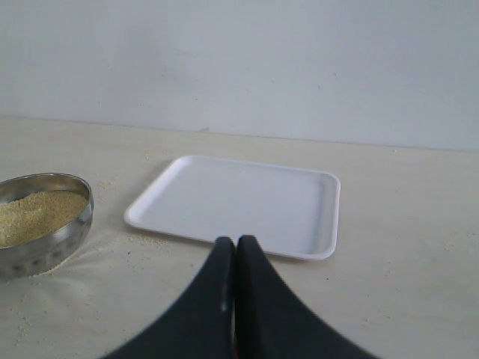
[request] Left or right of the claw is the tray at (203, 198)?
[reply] Left.
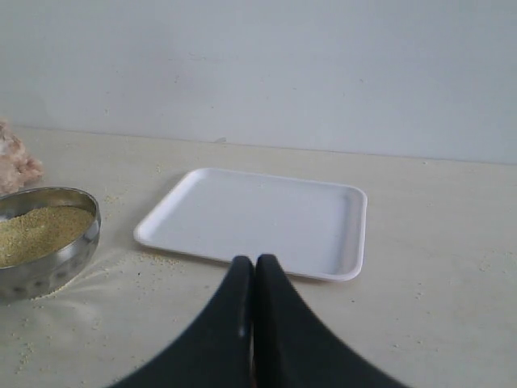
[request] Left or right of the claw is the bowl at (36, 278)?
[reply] Left.
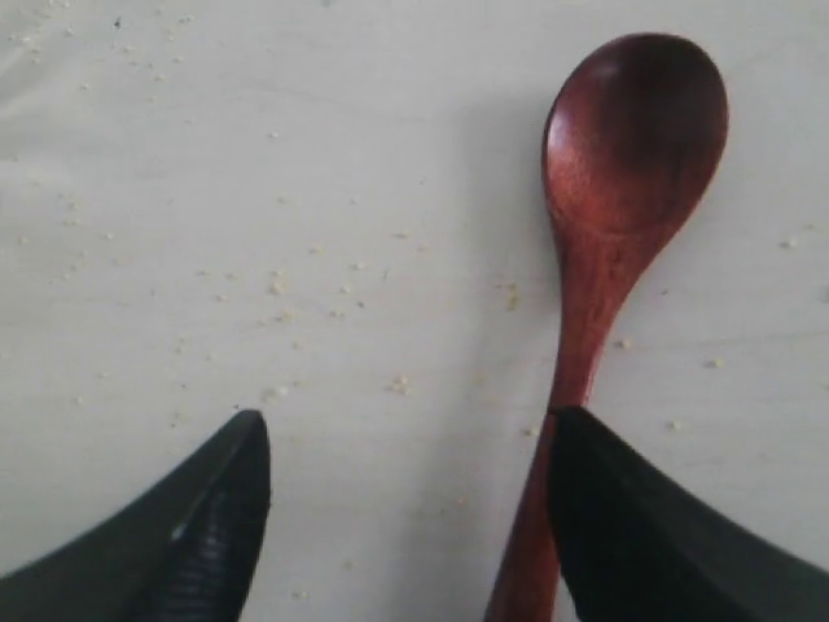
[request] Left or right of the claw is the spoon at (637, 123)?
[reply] Right.
